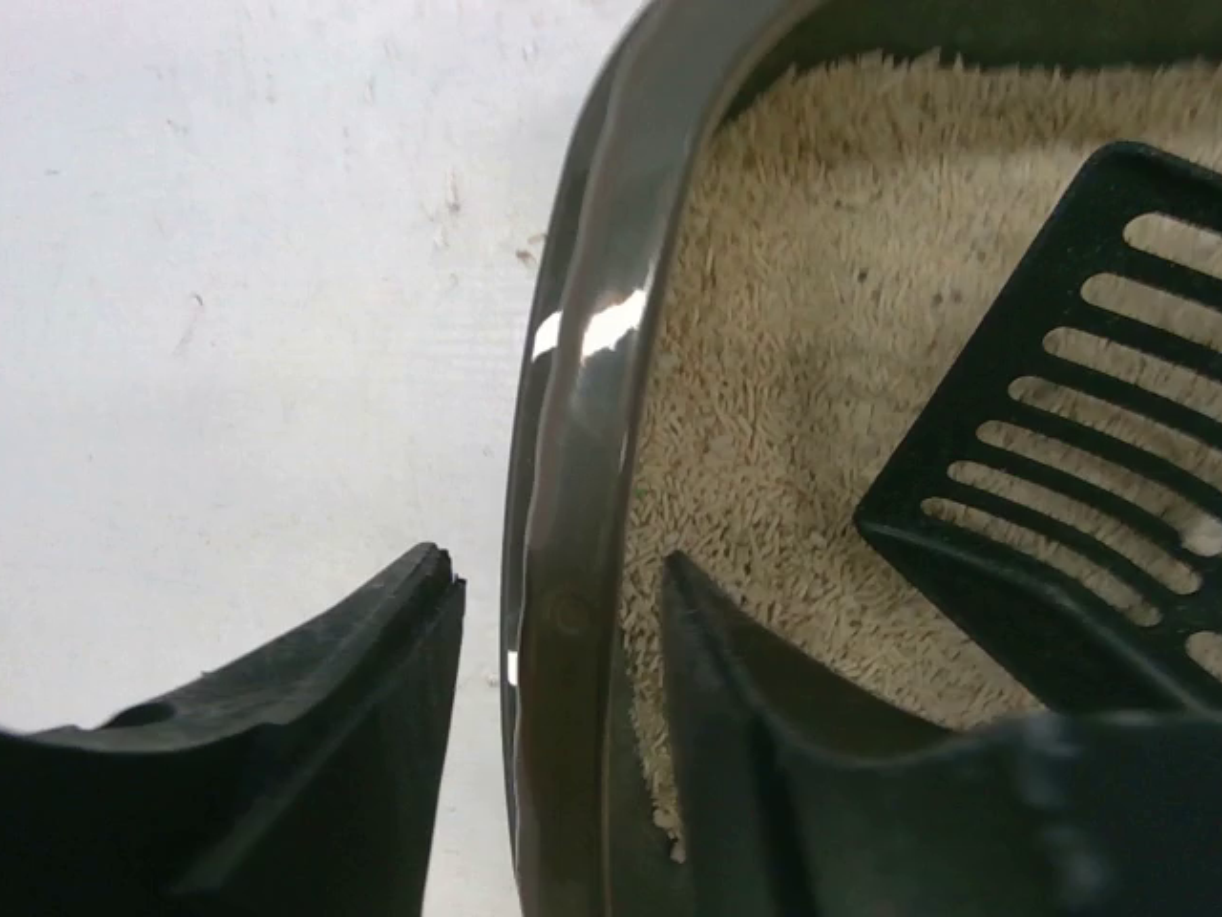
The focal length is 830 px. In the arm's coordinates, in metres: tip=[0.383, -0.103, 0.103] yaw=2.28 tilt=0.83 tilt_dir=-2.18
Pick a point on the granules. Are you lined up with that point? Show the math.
Granules: at (789, 344)
Going straight down, the gripper lands at: (553, 562)
Error right in the image ≈ 0.038 m
Error up in the image ≈ 0.044 m
Image right, in the arm's axes = (cos(yaw), sin(yaw)) = (cos(2.28), sin(2.28)) = (-0.651, 0.759)
Image up, in the arm's axes = (-sin(yaw), cos(yaw)) = (-0.759, -0.651)
Move = error right * image right + error up * image up = 0.038 * (-0.651, 0.759) + 0.044 * (-0.759, -0.651) = (-0.058, 0.000) m
Goal = tip + move = (0.383, -0.103) + (-0.058, 0.000) = (0.325, -0.103) m
Distance to move = sqrt((-0.058)^2 + 0.000^2) = 0.058 m
Lined up (within 0.02 m)? 0.058 >= 0.02, so no
